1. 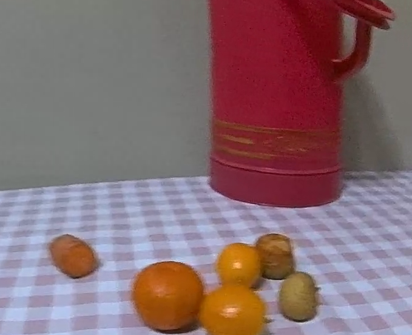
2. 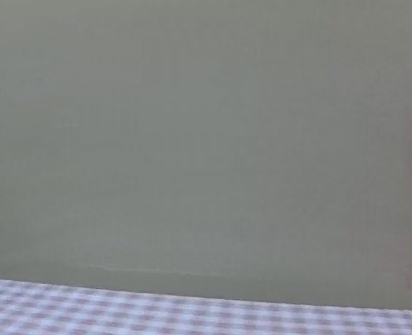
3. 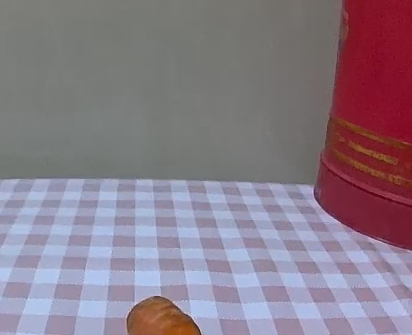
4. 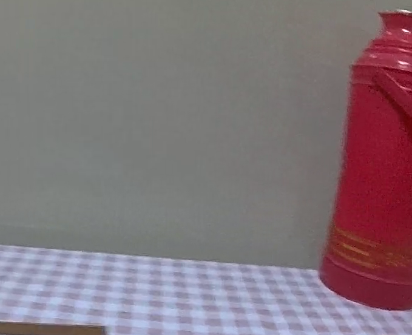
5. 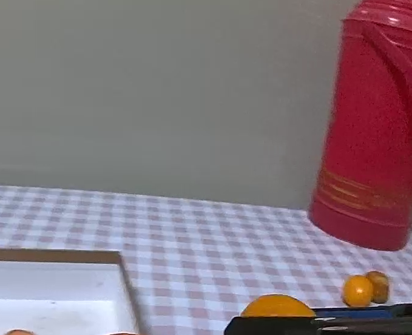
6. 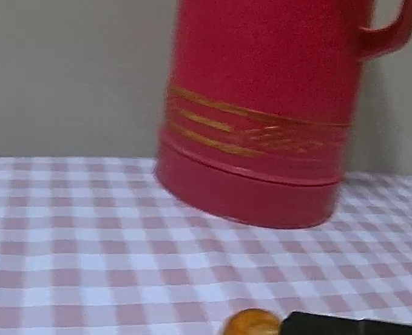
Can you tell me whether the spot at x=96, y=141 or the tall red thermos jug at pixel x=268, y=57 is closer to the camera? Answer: the tall red thermos jug at pixel x=268, y=57
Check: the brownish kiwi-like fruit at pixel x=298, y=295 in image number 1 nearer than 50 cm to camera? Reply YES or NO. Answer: YES
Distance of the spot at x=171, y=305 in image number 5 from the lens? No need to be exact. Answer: 37 cm
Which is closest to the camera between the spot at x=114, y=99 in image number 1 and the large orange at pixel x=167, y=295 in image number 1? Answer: the large orange at pixel x=167, y=295 in image number 1
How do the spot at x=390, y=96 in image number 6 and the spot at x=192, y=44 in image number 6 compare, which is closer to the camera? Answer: the spot at x=192, y=44 in image number 6
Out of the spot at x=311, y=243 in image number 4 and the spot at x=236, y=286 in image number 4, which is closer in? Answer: the spot at x=236, y=286 in image number 4
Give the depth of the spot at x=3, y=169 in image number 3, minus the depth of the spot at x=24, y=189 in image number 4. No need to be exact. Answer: -19 cm
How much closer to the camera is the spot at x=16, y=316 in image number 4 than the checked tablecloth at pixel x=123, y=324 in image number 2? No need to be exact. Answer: 8 cm
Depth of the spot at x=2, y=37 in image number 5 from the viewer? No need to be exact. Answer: 59 cm
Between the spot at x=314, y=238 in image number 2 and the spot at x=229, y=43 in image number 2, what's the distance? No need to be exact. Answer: 28 cm
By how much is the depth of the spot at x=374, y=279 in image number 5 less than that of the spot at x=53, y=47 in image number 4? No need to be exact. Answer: 15 cm
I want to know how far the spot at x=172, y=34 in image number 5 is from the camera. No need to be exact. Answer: 62 cm
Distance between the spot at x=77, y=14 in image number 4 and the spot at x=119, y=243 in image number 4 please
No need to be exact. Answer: 33 cm
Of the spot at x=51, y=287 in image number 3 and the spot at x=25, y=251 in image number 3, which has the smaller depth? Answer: the spot at x=51, y=287 in image number 3
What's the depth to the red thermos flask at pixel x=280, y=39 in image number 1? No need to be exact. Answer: 42 cm
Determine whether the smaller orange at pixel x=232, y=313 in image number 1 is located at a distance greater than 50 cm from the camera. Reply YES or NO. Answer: NO
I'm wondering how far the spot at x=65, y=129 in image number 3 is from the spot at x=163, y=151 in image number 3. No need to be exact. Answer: 9 cm
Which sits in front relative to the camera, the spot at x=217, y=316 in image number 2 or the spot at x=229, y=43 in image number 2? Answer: the spot at x=217, y=316 in image number 2
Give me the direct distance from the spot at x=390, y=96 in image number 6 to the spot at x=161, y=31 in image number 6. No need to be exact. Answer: 26 cm
